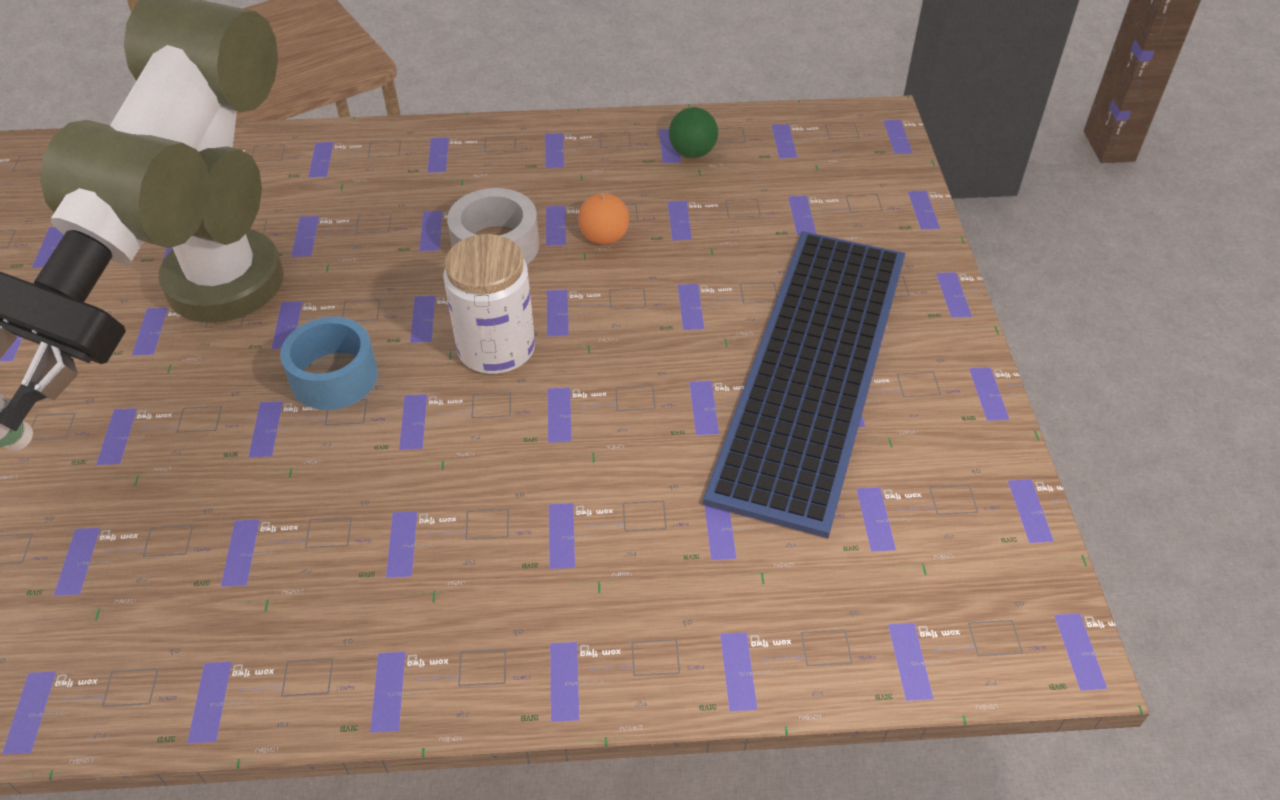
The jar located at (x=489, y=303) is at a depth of one hundred seventeen centimetres.
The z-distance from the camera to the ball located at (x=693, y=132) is one hundred forty-six centimetres.
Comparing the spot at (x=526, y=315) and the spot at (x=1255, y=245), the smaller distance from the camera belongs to the spot at (x=526, y=315).
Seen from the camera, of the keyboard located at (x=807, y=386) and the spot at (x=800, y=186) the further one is the spot at (x=800, y=186).
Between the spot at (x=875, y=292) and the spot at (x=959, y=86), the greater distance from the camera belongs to the spot at (x=959, y=86).
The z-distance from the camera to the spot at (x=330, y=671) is one hundred two centimetres.
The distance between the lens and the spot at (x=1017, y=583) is one hundred seven centimetres.
